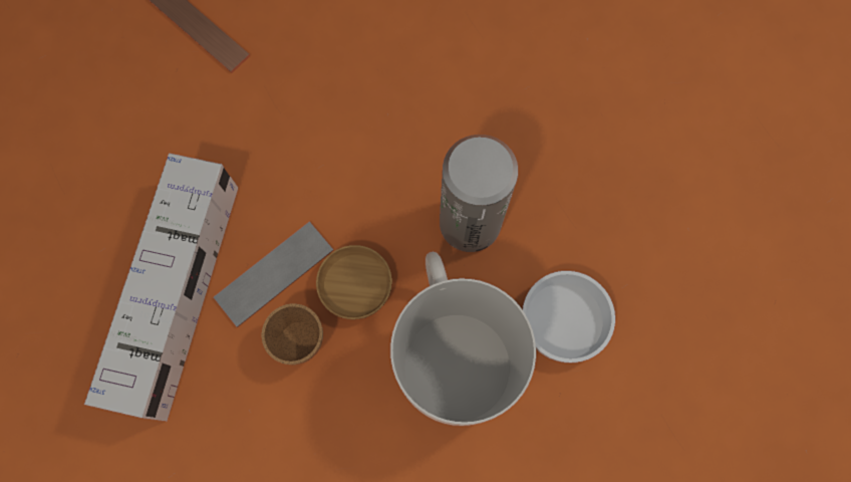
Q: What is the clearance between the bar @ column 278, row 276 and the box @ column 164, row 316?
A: roughly 8 millimetres
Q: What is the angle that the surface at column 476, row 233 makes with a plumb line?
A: roughly 0 deg
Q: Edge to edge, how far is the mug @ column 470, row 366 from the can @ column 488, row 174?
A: roughly 27 millimetres
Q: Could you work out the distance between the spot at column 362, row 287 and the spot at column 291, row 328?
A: roughly 68 millimetres
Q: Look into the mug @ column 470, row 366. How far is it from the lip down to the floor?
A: roughly 105 millimetres
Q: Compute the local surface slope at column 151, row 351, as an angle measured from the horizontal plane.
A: roughly 0 deg
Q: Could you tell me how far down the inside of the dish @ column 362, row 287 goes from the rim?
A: roughly 13 millimetres
